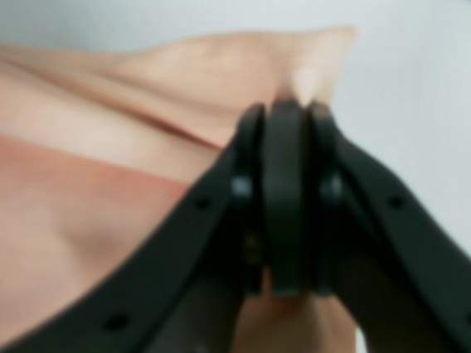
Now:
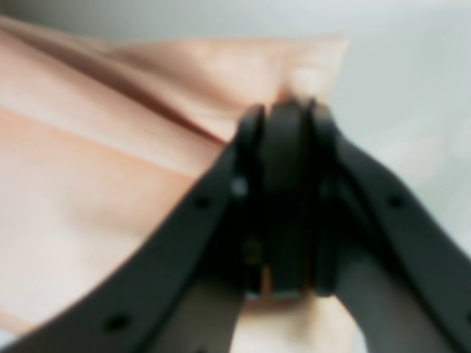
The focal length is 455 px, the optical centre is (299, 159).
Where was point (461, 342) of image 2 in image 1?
on the gripper
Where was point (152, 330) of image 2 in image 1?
on the gripper
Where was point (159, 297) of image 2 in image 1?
on the gripper
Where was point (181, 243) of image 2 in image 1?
on the gripper
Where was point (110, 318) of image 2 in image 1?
on the gripper
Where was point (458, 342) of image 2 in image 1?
on the gripper
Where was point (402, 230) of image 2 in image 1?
on the gripper
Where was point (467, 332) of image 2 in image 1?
on the gripper
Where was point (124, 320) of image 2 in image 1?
on the gripper
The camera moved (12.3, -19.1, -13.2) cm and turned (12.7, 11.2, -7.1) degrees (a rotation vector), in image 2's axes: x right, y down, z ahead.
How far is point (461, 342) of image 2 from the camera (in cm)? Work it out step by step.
In image 1: it moves with the camera, so can't triangulate
Depth ≈ 5.5 cm
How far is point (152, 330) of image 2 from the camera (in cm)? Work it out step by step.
In image 1: it moves with the camera, so can't triangulate
Depth ≈ 5.8 cm
